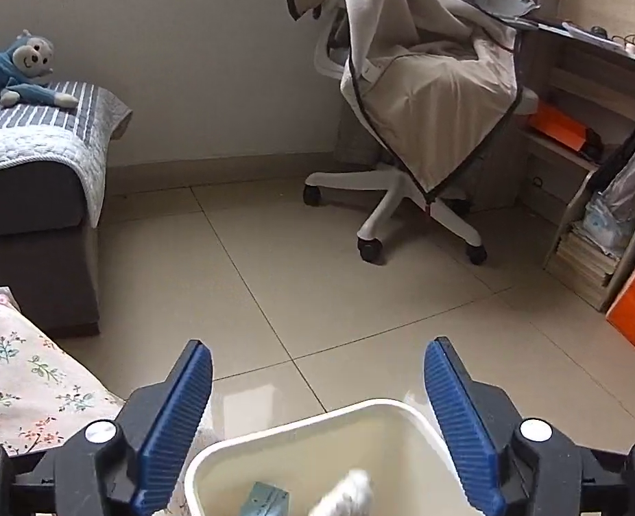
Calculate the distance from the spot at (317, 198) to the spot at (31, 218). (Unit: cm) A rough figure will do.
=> Around 89 cm.
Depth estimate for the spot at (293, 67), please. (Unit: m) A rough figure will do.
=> Around 1.25 m.
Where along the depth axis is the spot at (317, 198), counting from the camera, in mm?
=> Around 1294 mm.
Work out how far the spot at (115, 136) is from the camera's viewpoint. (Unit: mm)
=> Around 966 mm.
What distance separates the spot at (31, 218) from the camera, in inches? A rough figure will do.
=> Around 21 in.
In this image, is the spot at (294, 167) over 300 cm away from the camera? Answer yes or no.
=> No.
